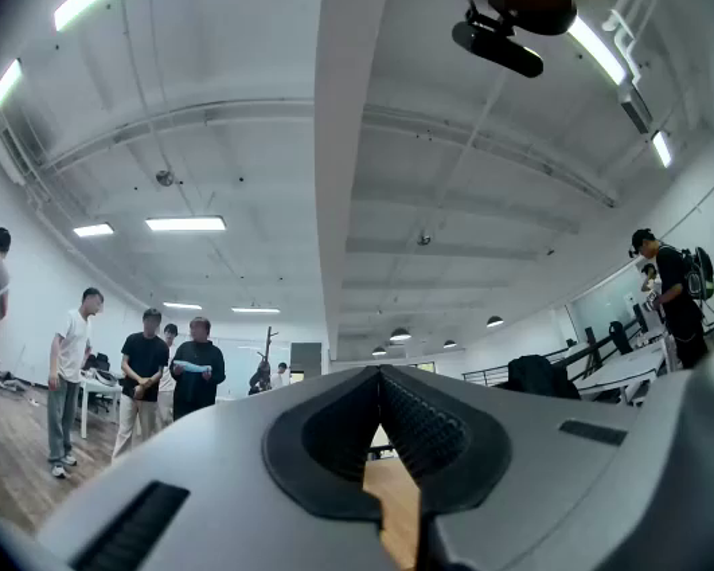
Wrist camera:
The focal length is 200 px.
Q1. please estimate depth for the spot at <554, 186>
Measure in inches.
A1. approximately 86.2 inches

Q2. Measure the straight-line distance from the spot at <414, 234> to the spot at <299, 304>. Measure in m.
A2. approximately 3.820 metres

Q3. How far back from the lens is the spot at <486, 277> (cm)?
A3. approximately 493.1 centimetres

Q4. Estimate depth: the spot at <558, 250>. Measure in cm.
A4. approximately 360.6 centimetres

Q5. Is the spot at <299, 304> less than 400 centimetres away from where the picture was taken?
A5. no

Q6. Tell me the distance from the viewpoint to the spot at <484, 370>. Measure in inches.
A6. approximately 225.4 inches

